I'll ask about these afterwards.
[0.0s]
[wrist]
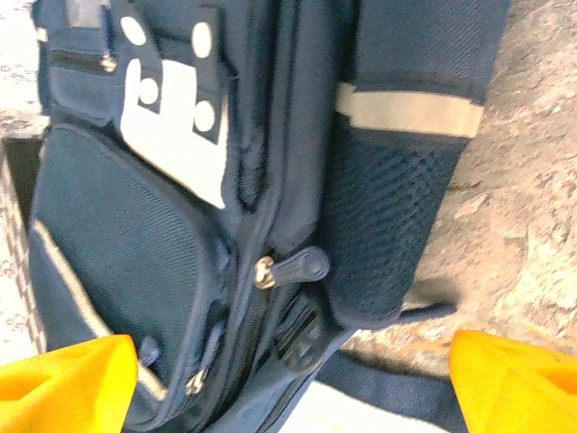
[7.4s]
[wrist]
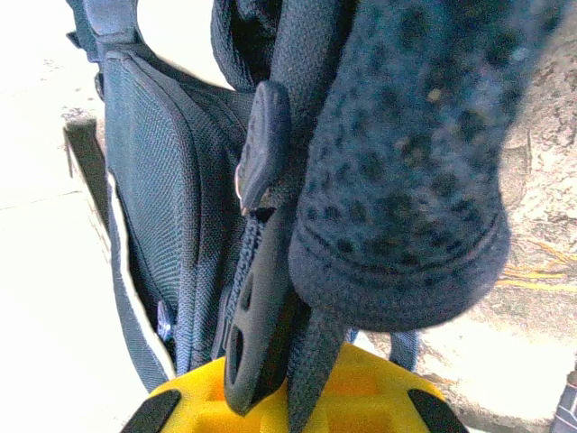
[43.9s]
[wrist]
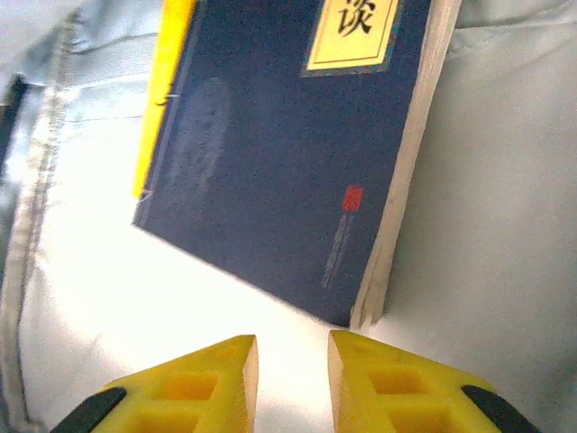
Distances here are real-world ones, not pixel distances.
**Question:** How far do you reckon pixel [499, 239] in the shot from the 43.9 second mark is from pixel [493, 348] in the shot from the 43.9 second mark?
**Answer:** 32 millimeters

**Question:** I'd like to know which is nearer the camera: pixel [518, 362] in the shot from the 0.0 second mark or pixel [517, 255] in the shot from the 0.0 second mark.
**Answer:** pixel [518, 362] in the shot from the 0.0 second mark

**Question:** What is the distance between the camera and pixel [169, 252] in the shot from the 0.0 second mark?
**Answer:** 189 millimeters

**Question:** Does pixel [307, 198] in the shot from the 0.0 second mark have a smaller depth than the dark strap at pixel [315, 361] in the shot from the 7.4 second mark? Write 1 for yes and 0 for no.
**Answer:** 0

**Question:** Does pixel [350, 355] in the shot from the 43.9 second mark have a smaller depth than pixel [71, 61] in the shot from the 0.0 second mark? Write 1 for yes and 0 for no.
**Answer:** 1

